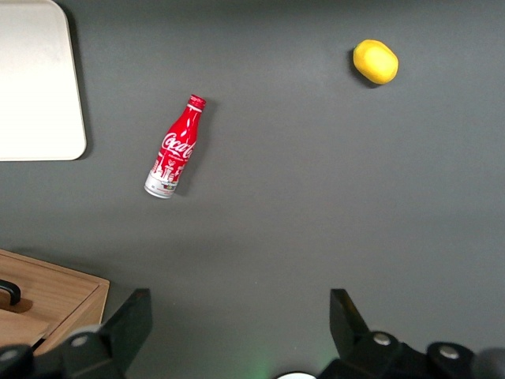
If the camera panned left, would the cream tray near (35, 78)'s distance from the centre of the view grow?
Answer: no
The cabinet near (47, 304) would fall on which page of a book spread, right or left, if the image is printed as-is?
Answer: left
